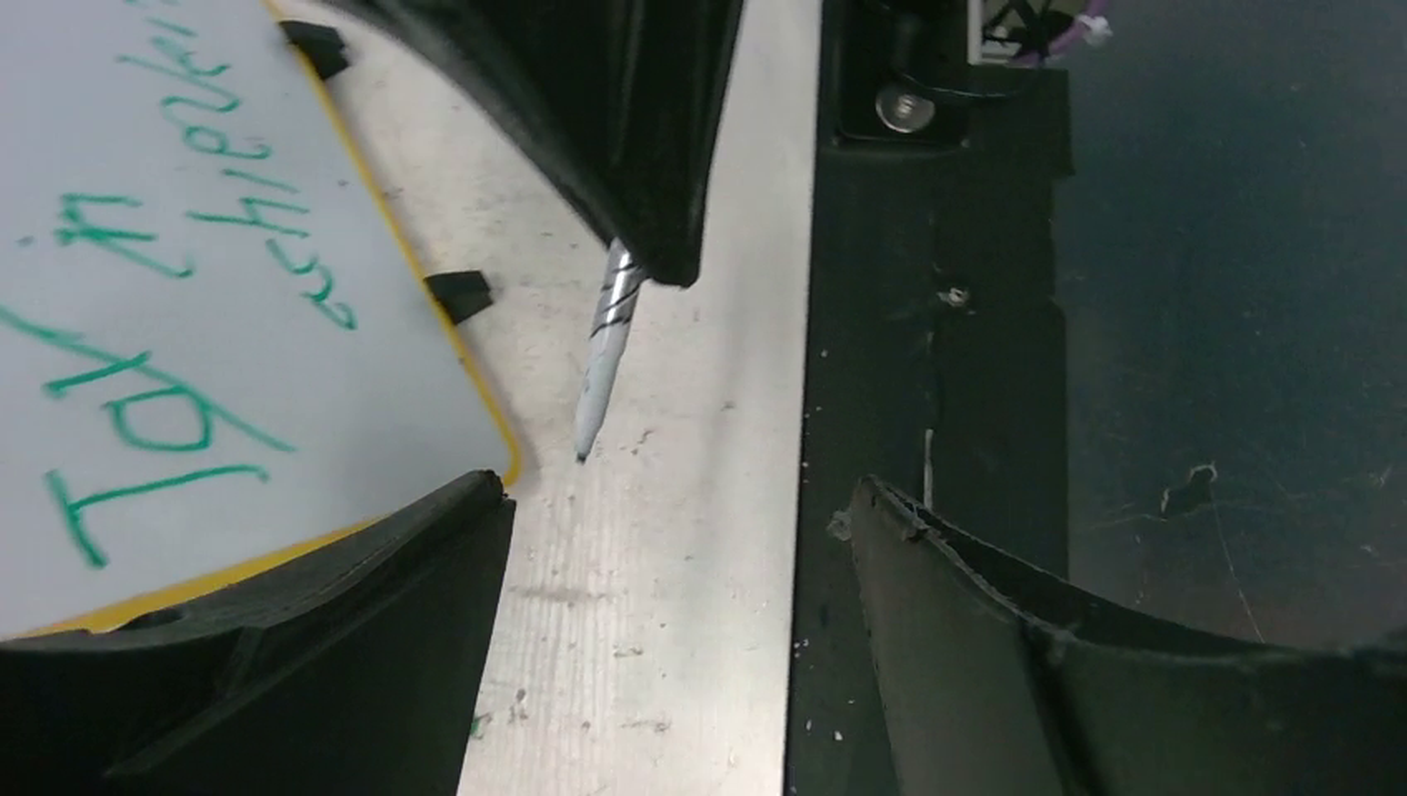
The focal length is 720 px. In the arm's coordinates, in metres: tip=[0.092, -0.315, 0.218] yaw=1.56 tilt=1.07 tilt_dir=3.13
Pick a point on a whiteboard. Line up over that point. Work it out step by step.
Whiteboard: pixel (246, 402)
Going straight down, the gripper lands at: (693, 517)
Offset right in the image ≈ -0.152 m
Offset up in the image ≈ 0.034 m
Image right, in the arm's axes = (cos(yaw), sin(yaw)) = (cos(1.56), sin(1.56)) = (0.011, 1.000)
Image up, in the arm's axes = (-sin(yaw), cos(yaw)) = (-1.000, 0.011)
Move = offset right × image right + offset up × image up = -0.152 × (0.011, 1.000) + 0.034 × (-1.000, 0.011) = (-0.036, -0.152) m
New position = tip + move = (0.092, -0.315) + (-0.036, -0.152) = (0.056, -0.467) m
Length of the move = √((-0.036)² + (-0.152)²) = 0.156 m
Lined up before the move (within 0.02 m)? 0.156 ≥ 0.02, so no
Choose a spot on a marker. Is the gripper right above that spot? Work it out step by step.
Marker: pixel (623, 282)
Going straight down, the gripper lands at: (693, 517)
Offset right in the image ≈ -0.016 m
Offset up in the image ≈ 0.055 m
Image right, in the arm's axes = (cos(yaw), sin(yaw)) = (cos(1.56), sin(1.56)) = (0.011, 1.000)
Image up, in the arm's axes = (-sin(yaw), cos(yaw)) = (-1.000, 0.011)
Move = offset right × image right + offset up × image up = -0.016 × (0.011, 1.000) + 0.055 × (-1.000, 0.011) = (-0.055, -0.015) m
New position = tip + move = (0.092, -0.315) + (-0.055, -0.015) = (0.037, -0.330) m
Length of the move = √((-0.055)² + (-0.015)²) = 0.057 m
Lined up (within 0.02 m)? 0.057 ≥ 0.02, so no
